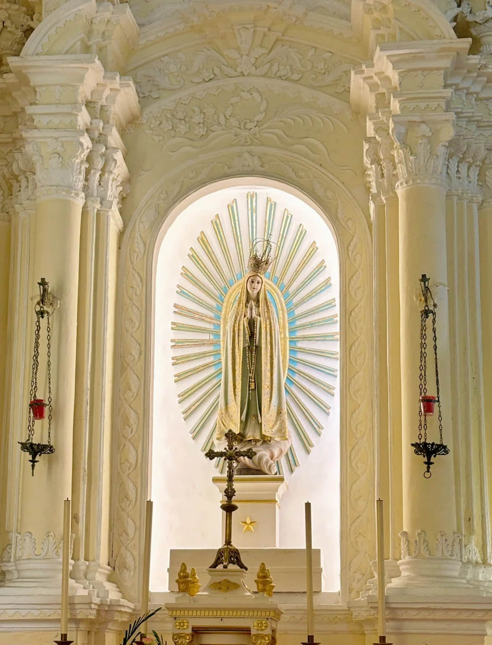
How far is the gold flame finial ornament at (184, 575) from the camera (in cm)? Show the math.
Opposite edges: (185, 562), (179, 592)
True size ≈ 19.5 cm
Apparent size = √((185 − 179)² + (592 − 562)²) = 31 px
Focal length ≈ 1180 px
Distance from the camera = focal length × true size ÷ apparent size = 1180 × 19.5 ÷ 31 = 742.3 cm
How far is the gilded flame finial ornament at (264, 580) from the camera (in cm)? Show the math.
Opposite edges: (264, 562), (264, 595)
True size ≈ 21.1 cm
Apparent size = 595 − 562 = 33 px
Distance from the camera = focal length × true size ÷ apparent size = 1180 × 21.1 ÷ 33 = 754.5 cm
